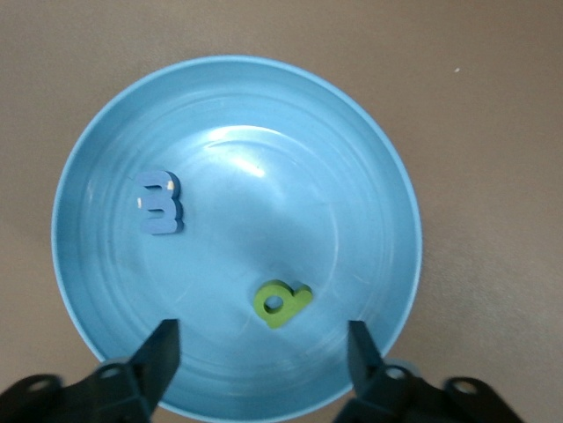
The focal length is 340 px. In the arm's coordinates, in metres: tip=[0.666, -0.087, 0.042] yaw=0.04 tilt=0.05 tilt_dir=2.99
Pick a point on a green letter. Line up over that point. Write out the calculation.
Green letter: pixel (281, 304)
Spot straight below the gripper: (269, 318)
Error right in the image ≈ 0.007 m
Error up in the image ≈ 0.008 m
Image right, in the arm's axes = (cos(yaw), sin(yaw)) = (cos(0.04), sin(0.04)) = (0.999, 0.040)
Image up, in the arm's axes = (-sin(yaw), cos(yaw)) = (-0.040, 0.999)
Move = error right × image right + error up × image up = 0.007 × (0.999, 0.040) + 0.008 × (-0.040, 0.999) = (0.007, 0.008) m
New position = tip + move = (0.666, -0.087) + (0.007, 0.008) = (0.673, -0.079) m
Distance to move = √(0.007² + 0.008²) = 0.011 m
Lined up already (within 0.02 m)? 0.011 < 0.02, so yes
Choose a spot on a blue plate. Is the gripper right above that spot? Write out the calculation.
Blue plate: pixel (238, 115)
Spot straight below the gripper: (269, 318)
Error right in the image ≈ -0.014 m
Error up in the image ≈ 0.117 m
Image right, in the arm's axes = (cos(yaw), sin(yaw)) = (cos(0.04), sin(0.04)) = (0.999, 0.040)
Image up, in the arm's axes = (-sin(yaw), cos(yaw)) = (-0.040, 0.999)
Move = error right × image right + error up × image up = -0.014 × (0.999, 0.040) + 0.117 × (-0.040, 0.999) = (-0.019, 0.116) m
New position = tip + move = (0.666, -0.087) + (-0.019, 0.116) = (0.647, 0.029) m
Distance to move = √((-0.019)² + 0.116²) = 0.118 m
Lined up (within 0.02 m)? 0.118 ≥ 0.02, so no
